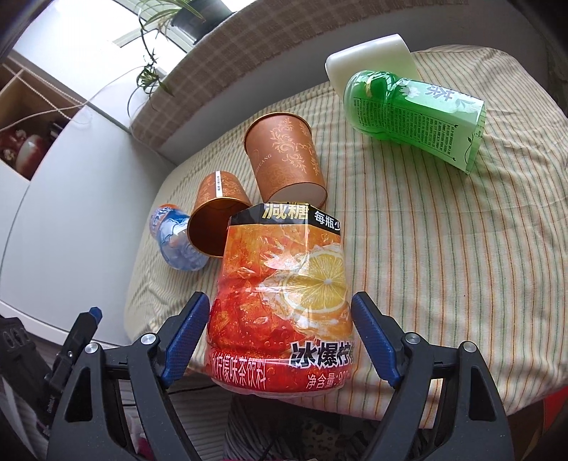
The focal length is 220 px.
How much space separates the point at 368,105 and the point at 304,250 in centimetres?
12.7

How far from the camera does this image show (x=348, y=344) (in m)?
0.094

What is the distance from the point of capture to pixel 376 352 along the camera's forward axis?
75mm

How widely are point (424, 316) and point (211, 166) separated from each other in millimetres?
384

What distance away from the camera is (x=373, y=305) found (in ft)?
0.310

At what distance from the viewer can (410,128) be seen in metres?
0.123

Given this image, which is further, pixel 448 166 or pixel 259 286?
pixel 448 166

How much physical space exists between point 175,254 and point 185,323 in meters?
0.154

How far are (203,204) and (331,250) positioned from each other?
119mm

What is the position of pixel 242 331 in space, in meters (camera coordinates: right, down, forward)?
(-0.016, 0.042, 0.088)

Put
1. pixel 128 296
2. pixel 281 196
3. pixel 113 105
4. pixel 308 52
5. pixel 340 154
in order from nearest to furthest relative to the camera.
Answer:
pixel 281 196 → pixel 340 154 → pixel 308 52 → pixel 128 296 → pixel 113 105

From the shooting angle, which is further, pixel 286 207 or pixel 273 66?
pixel 273 66

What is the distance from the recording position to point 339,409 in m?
0.109

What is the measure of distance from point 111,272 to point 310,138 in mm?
590

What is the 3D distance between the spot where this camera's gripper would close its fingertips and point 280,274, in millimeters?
37

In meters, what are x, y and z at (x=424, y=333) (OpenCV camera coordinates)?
(0.089, 0.060, 0.103)

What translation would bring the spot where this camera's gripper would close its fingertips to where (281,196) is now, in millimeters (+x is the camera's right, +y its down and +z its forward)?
(0, -66, 34)

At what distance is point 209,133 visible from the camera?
1.737 ft

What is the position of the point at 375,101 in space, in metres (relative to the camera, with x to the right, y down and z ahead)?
(0.072, -0.102, 0.132)

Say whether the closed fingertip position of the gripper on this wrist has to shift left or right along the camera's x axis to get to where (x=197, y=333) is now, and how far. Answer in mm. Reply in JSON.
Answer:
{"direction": "left", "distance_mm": 41}

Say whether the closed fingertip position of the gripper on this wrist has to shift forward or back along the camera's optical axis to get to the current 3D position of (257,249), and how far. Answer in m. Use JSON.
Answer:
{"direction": "back", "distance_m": 0.025}

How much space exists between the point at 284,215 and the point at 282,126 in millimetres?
109

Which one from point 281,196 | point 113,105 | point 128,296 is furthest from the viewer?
point 113,105

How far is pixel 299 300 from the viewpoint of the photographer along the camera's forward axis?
0.304 feet

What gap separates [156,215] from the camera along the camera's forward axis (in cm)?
28.0

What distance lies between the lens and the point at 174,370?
65 mm
